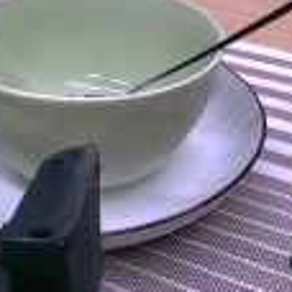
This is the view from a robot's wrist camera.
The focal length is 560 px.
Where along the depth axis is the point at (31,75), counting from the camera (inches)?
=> It's 11.5 inches away.
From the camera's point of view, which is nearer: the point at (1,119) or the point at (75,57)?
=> The point at (1,119) is closer.
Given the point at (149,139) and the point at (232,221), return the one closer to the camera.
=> The point at (149,139) is nearer the lens.
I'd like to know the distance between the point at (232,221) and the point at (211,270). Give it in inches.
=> I get 1.3 inches.
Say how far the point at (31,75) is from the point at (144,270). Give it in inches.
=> Approximately 4.9 inches.
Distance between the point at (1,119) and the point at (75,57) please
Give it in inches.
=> It's about 3.9 inches.
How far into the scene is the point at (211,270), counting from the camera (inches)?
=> It's 9.0 inches away.
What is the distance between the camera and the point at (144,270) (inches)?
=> Approximately 9.0 inches.
